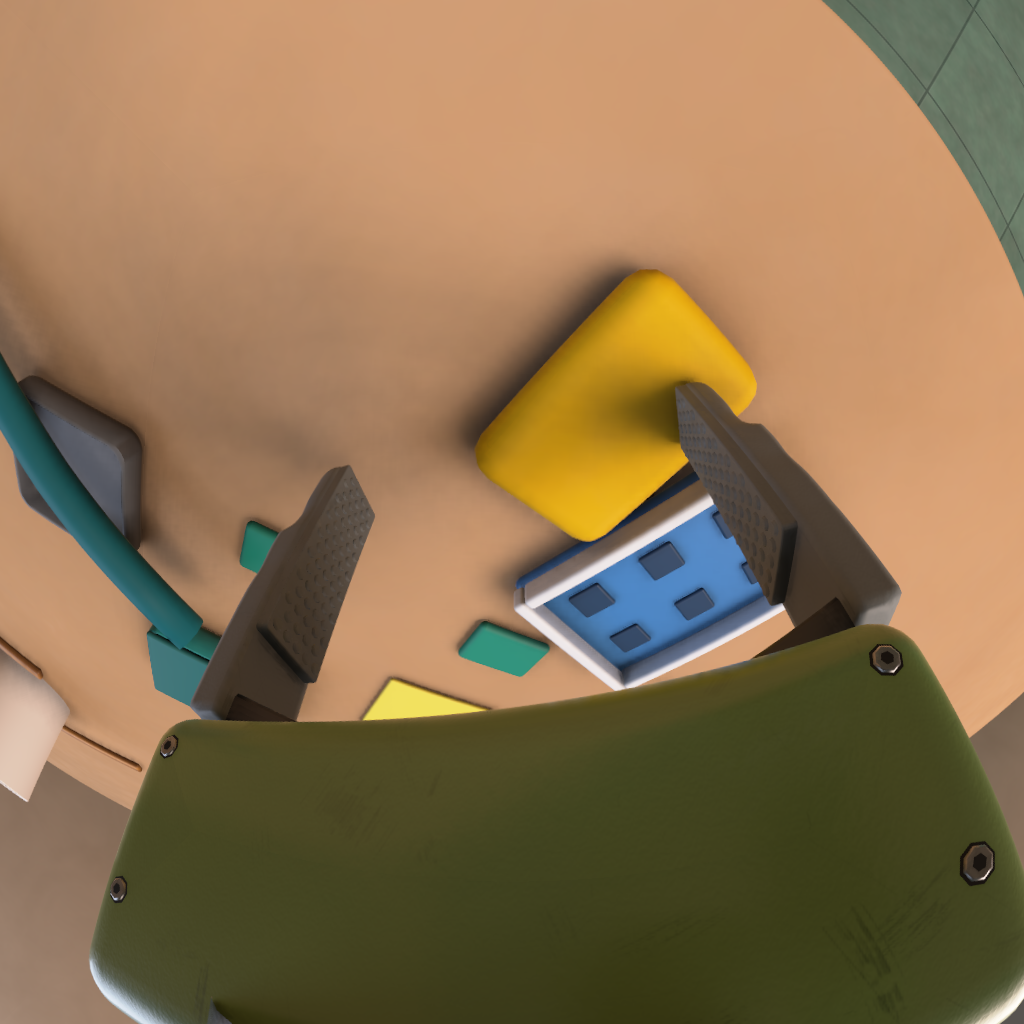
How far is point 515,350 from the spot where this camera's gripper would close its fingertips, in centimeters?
3.6

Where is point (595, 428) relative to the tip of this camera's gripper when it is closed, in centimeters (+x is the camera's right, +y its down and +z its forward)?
(2.5, -0.8, -0.2)

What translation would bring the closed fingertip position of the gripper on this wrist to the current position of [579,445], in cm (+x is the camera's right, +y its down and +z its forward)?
(2.1, -0.3, 0.1)

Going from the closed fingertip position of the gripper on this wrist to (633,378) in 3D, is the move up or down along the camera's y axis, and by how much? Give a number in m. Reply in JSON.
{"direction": "up", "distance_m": 0.022}

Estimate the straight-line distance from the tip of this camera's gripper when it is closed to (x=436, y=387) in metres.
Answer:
0.039

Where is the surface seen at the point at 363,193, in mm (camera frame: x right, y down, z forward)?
(-46, -99, 118)

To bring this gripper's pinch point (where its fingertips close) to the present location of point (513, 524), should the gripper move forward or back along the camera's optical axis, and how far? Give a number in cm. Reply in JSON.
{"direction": "forward", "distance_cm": 4.7}

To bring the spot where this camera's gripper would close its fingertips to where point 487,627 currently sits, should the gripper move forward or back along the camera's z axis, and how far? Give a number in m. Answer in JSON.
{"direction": "forward", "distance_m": 0.077}

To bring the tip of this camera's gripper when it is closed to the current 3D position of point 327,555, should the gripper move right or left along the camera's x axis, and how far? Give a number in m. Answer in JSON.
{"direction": "left", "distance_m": 0.051}

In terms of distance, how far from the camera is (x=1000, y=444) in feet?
0.528

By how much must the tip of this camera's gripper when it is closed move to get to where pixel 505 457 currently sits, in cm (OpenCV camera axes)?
(-0.3, 0.1, 0.4)

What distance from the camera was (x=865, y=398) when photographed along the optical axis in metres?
0.154

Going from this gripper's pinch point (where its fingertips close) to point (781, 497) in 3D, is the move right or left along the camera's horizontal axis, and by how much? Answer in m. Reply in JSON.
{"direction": "right", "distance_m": 0.051}

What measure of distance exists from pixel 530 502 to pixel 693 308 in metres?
0.083

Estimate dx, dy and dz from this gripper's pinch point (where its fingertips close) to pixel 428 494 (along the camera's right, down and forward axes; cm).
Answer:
(-3.3, 1.1, 3.8)

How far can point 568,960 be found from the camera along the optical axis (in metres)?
0.025

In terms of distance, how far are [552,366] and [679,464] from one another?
0.054 meters

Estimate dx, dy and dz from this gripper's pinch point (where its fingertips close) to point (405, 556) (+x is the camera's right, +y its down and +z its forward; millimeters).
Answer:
(-47, 37, 57)

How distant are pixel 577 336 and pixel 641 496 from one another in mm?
59

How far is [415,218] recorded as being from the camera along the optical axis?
0.406 ft
